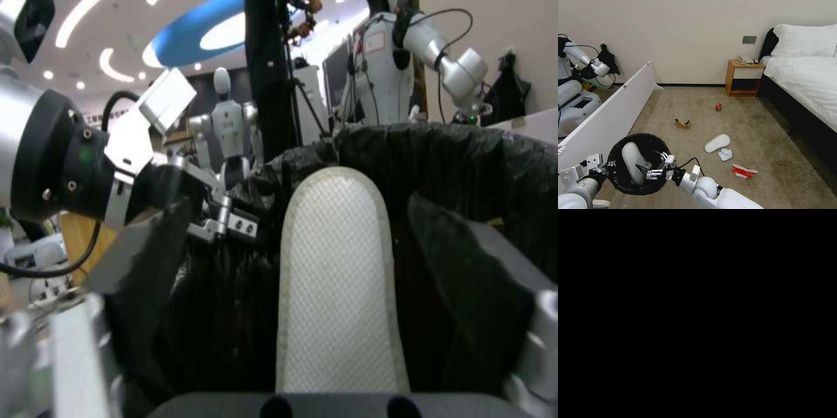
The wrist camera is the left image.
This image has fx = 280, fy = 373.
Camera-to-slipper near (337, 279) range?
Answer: 0.24 m
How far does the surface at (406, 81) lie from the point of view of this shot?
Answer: 1.30 m
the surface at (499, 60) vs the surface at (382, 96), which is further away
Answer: The surface at (499, 60)
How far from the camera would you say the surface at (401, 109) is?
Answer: 1.31 m
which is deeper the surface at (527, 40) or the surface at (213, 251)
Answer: The surface at (527, 40)
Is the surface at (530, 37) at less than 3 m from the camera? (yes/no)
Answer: Yes
